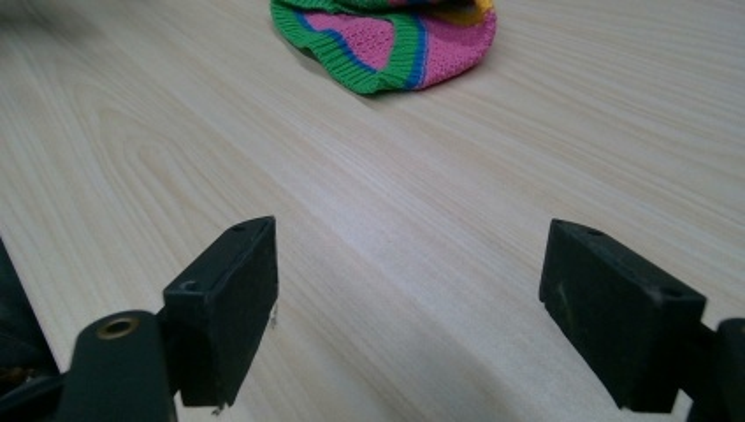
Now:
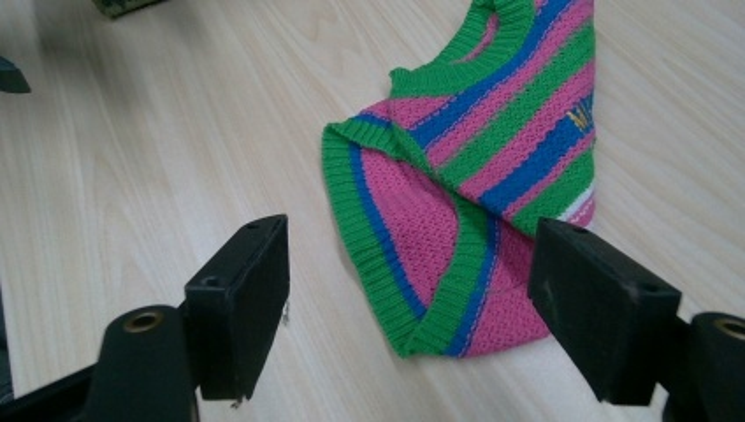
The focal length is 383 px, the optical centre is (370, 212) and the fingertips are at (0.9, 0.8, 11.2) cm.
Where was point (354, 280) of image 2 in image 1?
[319, 75]
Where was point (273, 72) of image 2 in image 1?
out of view
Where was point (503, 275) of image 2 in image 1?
[435, 40]
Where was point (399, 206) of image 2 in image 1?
[344, 25]
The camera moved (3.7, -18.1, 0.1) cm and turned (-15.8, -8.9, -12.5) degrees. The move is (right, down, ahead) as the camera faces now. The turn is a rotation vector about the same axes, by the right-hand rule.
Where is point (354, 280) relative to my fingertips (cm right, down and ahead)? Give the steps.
Match in image 1: (319, 75)
Lens distortion: small
With the camera's turn undone = (319, 75) rotated by (15.8, 8.9, 12.5) degrees = (424, -62)
Parallax in y = -62 − 280 = -342 px
Pixels from centre = -62 − 212 = -274 px
Depth = (focal length × move down − pixels from centre × move ahead) ÷ parallax = (383 × (-18.1) − (-274) × 0.1) ÷ (-342) = (-6932.3 − (-27.4)) ÷ (-342) = -6904.9 ÷ (-342) = 20.2 cm
Right of the camera = (x − centre x) × depth ÷ focal length = (354 − 370) × 20.2 ÷ 383 = -0.8 cm
Down from the camera = (y − centre y) × depth ÷ focal length = (280 − 212) × 20.2 ÷ 383 = 3.6 cm
Offset = (right, down, depth) − fingertips = (-0.8, 3.6, 20.2) − (0.9, 0.8, 11.2) = (-1.7, 2.8, 9.0) cm
Would the fingertips close on that exact spot? no
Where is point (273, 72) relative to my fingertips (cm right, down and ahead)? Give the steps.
Match in image 1: out of view, so can't triangulate
Depth ≈ 26.4 cm
Right of the camera = (x − centre x) × depth ÷ focal length = (273 − 370) × 26.4 ÷ 383 = -6.7 cm
Down from the camera = (y − centre y) × depth ÷ focal length = (72 − 212) × 26.4 ÷ 383 = -9.7 cm
Offset = (right, down, depth) − fingertips = (-6.7, -9.7, 26.4) − (0.9, 0.8, 11.2) = (-7.6, -10.5, 15.2) cm
Would the fingertips close on that exact spot? no
